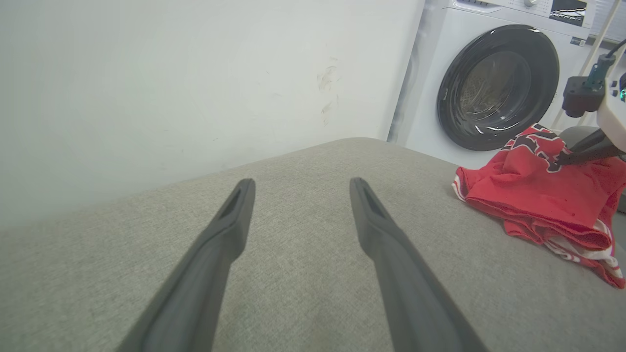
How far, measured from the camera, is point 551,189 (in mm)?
276

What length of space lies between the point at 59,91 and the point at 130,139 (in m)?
0.11

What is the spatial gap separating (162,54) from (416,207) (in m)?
0.45

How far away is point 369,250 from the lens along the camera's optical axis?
0.08 metres

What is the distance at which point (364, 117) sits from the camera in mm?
932

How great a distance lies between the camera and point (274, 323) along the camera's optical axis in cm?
14.9

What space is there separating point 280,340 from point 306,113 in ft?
1.99

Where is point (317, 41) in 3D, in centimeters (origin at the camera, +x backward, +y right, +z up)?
(-62.1, 1.3, 32.8)

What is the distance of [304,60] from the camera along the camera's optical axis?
612 mm

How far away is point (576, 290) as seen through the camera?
0.698 feet

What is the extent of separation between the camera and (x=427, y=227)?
0.854ft

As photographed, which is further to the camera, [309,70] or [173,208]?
[309,70]

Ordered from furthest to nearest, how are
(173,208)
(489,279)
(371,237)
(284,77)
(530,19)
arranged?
1. (530,19)
2. (284,77)
3. (173,208)
4. (489,279)
5. (371,237)

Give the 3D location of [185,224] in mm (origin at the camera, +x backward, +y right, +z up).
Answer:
(-226, -120, -54)

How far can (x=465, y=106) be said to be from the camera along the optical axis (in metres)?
0.98

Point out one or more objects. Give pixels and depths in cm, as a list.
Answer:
- garment (538,200): 27.5 cm
- white front-loading washing machine (494,83): 88.9 cm
- pale wall (170,74): 40.9 cm

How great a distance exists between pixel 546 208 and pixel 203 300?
14.06 inches

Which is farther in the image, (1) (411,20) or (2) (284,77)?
(1) (411,20)
